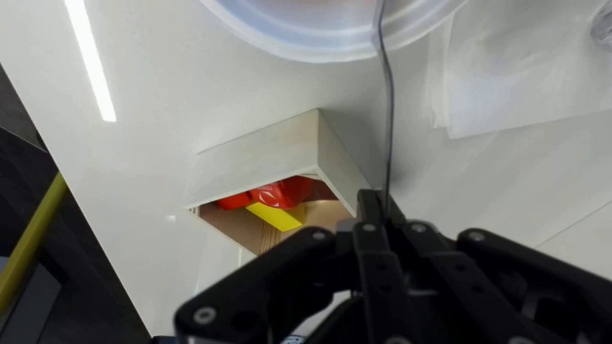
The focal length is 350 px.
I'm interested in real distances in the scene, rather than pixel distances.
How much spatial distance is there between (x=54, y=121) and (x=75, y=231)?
2.525 m

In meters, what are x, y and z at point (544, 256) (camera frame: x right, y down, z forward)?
(0.074, 0.026, 0.110)

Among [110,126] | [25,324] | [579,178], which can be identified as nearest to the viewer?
[110,126]

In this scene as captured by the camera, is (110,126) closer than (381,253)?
No

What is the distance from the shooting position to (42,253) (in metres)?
2.657

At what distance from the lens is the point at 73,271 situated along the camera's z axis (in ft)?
9.566

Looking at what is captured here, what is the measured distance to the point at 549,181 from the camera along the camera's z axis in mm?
369

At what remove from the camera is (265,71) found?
26.2 cm

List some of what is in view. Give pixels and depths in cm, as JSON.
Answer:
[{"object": "bowl", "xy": [315, 53], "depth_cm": 25.0}, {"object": "spoon", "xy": [389, 109], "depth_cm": 28.6}, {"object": "wooden box", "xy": [257, 153], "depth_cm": 29.0}]

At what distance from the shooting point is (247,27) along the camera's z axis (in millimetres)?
235

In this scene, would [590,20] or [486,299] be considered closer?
[486,299]

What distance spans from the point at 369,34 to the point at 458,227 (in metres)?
0.307

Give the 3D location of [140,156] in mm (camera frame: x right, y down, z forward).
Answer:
(-164, -16, 344)

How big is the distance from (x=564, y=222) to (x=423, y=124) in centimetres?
27.8

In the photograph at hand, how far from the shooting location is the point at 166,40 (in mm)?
244

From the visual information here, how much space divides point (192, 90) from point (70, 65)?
8.9 centimetres

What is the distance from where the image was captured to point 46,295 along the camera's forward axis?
2.902 metres

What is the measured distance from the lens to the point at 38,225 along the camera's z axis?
1383 millimetres
